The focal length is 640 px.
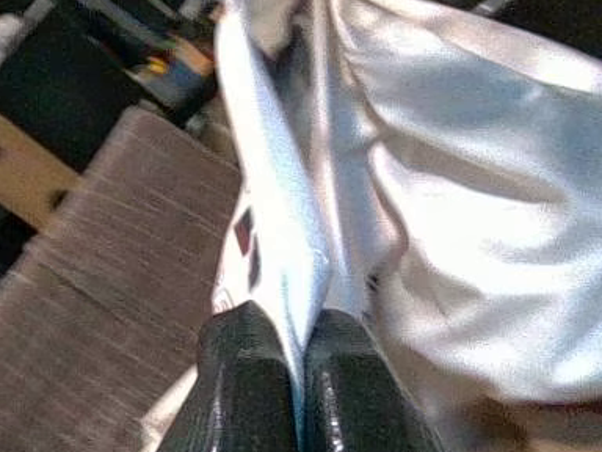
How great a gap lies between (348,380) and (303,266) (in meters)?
0.025

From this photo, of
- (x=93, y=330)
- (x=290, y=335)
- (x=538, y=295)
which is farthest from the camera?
(x=93, y=330)

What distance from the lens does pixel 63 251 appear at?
22.95 inches

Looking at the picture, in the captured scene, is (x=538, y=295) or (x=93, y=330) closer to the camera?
(x=538, y=295)

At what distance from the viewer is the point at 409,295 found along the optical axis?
0.229 m

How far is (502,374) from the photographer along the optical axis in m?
0.226

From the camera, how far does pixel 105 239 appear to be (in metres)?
0.585

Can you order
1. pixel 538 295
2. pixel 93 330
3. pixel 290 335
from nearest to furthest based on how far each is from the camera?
pixel 290 335
pixel 538 295
pixel 93 330

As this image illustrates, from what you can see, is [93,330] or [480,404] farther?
[93,330]

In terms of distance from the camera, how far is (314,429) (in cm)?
6.7

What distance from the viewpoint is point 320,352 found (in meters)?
0.076

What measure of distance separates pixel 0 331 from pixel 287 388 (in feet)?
1.883

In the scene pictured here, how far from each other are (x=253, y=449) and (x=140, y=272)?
0.542 m

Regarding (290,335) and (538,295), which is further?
(538,295)

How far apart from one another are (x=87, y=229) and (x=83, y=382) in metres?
0.144

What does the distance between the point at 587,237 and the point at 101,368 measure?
0.464 meters

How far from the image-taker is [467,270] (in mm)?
223

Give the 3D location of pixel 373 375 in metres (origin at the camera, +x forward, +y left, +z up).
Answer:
(0.071, -0.008, -0.017)

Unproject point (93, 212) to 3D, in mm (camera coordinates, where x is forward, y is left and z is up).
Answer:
(590, 199, 13)

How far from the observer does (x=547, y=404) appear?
239 mm

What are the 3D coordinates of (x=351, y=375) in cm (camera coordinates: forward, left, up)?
(7.0, -0.6, -1.7)

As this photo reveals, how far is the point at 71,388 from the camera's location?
1.838 ft
